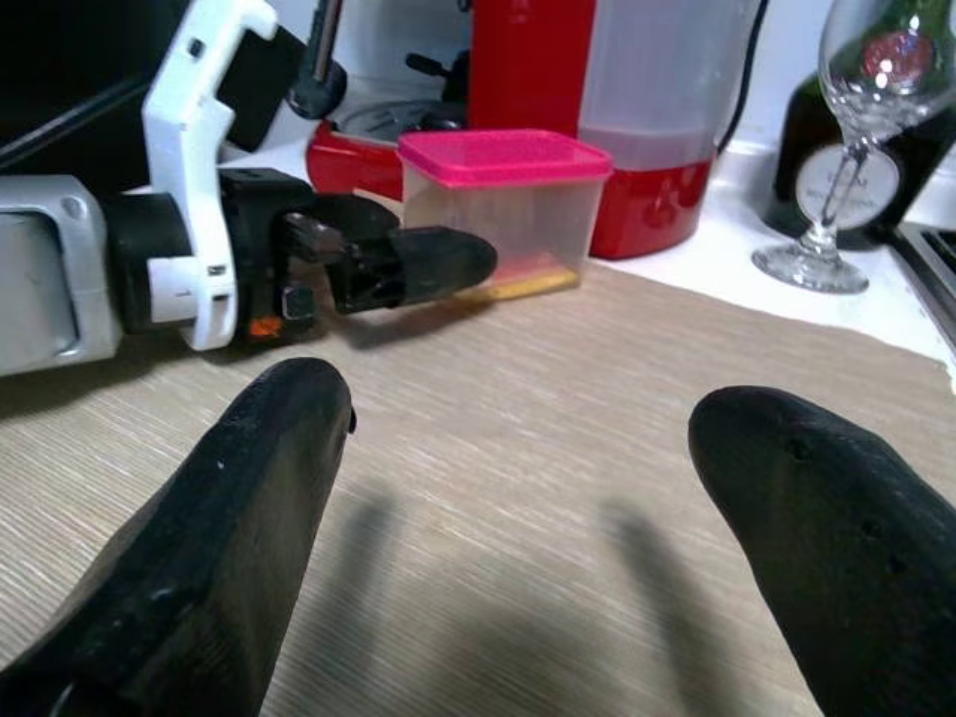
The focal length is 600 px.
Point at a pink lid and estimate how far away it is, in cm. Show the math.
Pixel: (466, 157)
Opposite edges: (402, 159), (610, 159)
Size in the image = 610 − 402 = 208 px
Physical size ≈ 9.7 cm
Distance = focal length × physical size / size in the image = 600 × 9.7 / 208 = 28.0 cm
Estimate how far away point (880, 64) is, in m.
0.32
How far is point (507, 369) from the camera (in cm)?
24.0
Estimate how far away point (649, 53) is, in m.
0.31
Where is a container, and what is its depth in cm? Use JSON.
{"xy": [516, 187], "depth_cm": 25.7}
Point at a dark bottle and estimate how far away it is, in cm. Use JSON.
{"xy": [898, 171], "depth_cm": 37.4}
